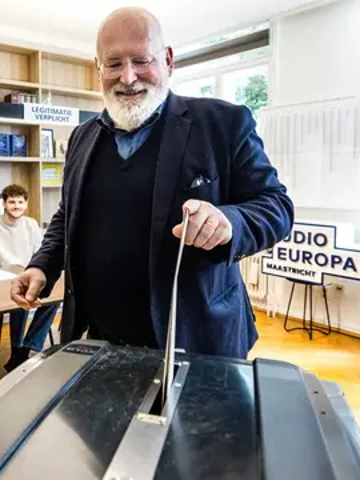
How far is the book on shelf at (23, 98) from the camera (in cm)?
475.8
